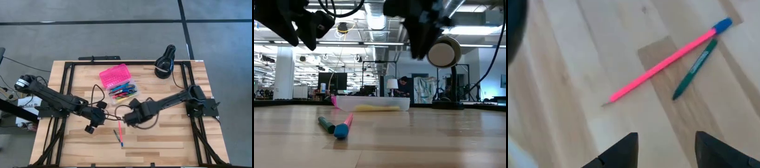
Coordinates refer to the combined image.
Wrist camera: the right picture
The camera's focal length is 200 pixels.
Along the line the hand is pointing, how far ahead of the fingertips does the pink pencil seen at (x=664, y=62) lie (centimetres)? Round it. 15 cm
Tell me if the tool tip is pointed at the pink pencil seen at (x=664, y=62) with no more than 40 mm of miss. yes
